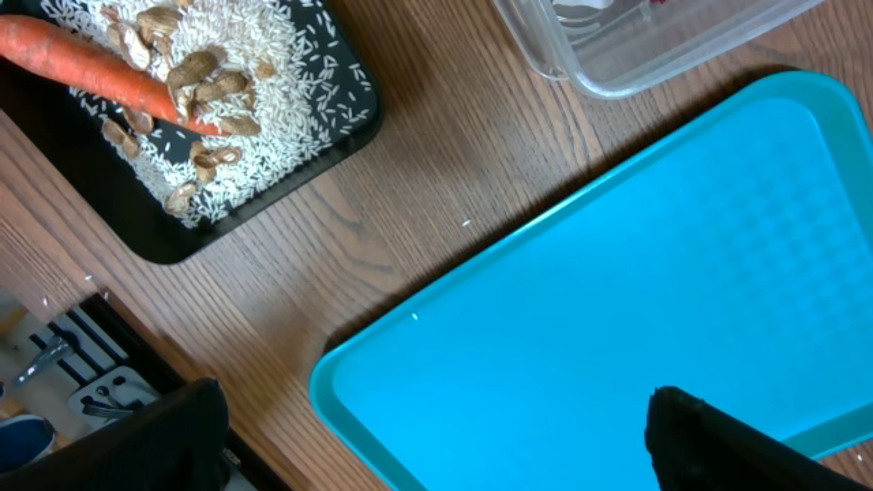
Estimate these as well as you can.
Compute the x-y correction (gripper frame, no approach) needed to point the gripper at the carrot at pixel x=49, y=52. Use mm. 218 left, 62 up
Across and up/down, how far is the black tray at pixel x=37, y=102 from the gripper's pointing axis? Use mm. 249 left, 33 up
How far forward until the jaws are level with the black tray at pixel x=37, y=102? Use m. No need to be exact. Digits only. 0.21
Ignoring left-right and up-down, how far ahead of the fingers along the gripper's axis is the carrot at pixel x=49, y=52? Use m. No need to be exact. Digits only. 0.20
